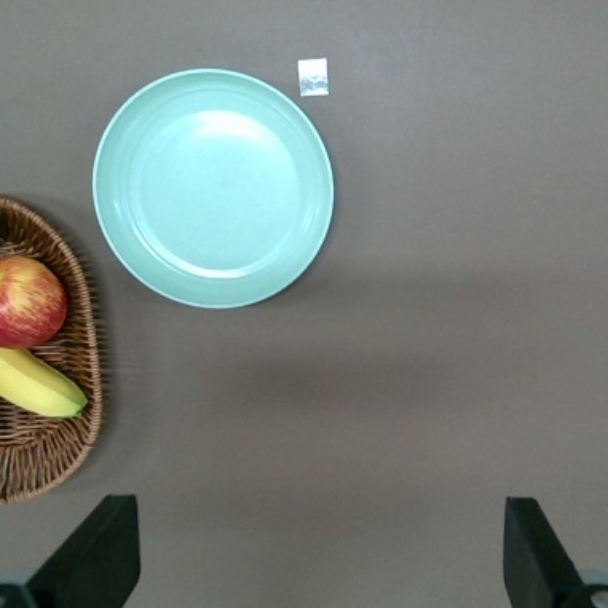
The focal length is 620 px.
**How far must the jaws travel forward to reach the level of the apple?**
approximately 312 millimetres

**how much to move the arm left or right and up or down so it lines up with the apple**
left 261 millimetres, up 15 millimetres

**Along the approach axis, how far is the plate at (214, 173) ahead of the jaws?**
approximately 377 millimetres

**Tell me the along-axis distance from the gripper's tips to the small pale scrap.**
approximately 375 millimetres

**how far is the small pale scrap off the gripper centerline, left or right?**
left 32 millimetres

**which way to nudge the arm for the plate at (214, 173), left or right**
left

**Determine the vertical component, in the gripper camera image, of the plate at (214, 173)'s offset from the gripper's pointing line.**
up 118 millimetres

